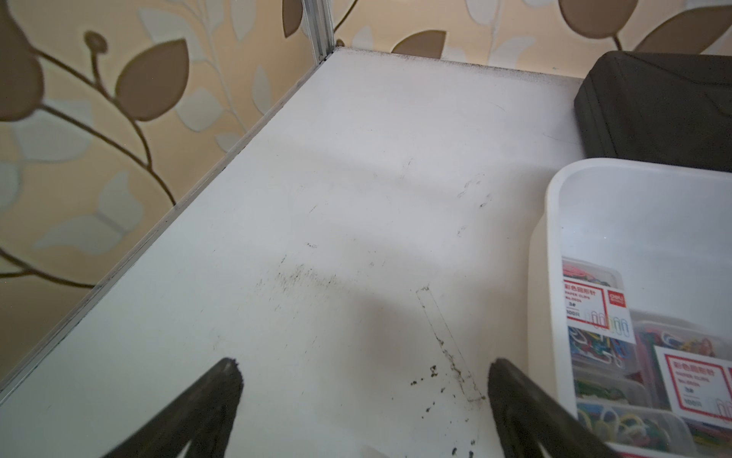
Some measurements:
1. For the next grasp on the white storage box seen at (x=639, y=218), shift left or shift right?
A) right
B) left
A
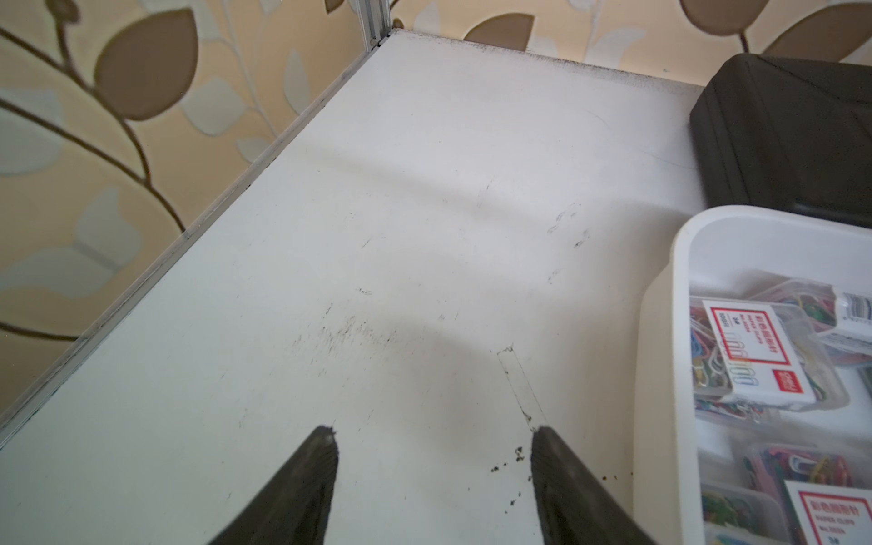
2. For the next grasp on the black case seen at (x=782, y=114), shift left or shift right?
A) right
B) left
A
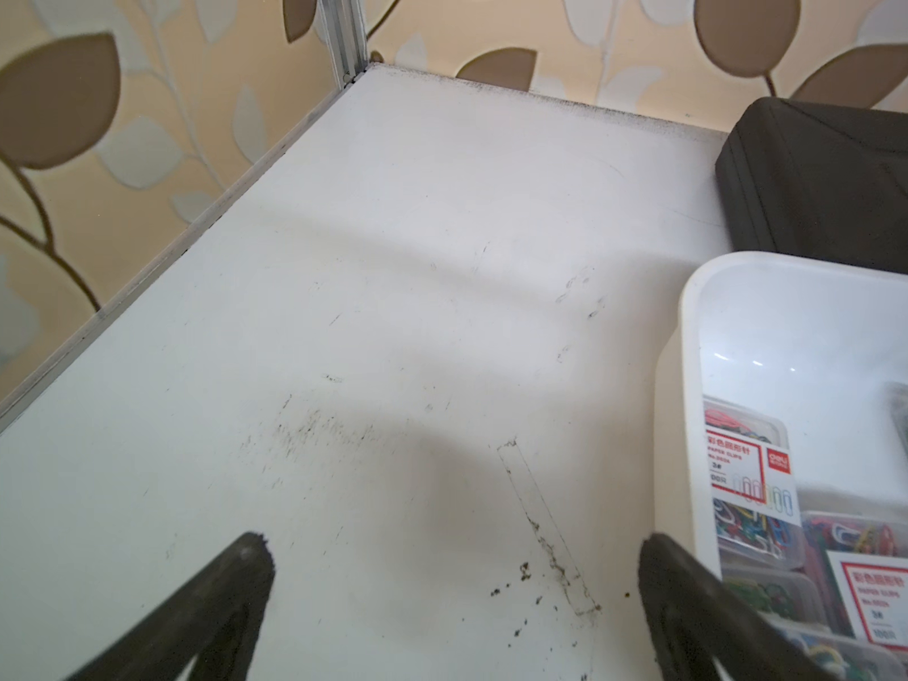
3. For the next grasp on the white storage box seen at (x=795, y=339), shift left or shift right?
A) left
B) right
B
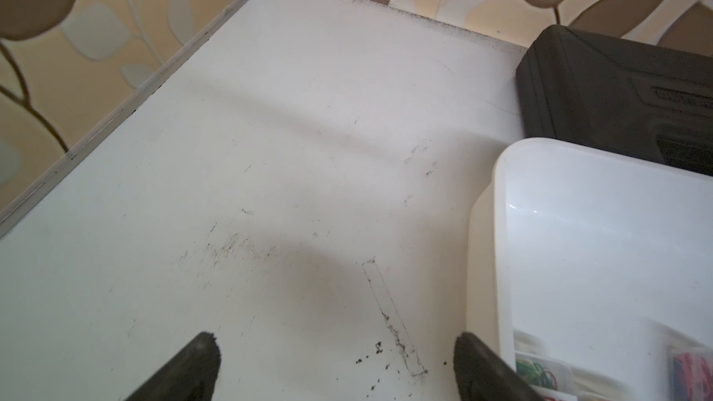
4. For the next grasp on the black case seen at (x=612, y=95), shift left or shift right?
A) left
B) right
B
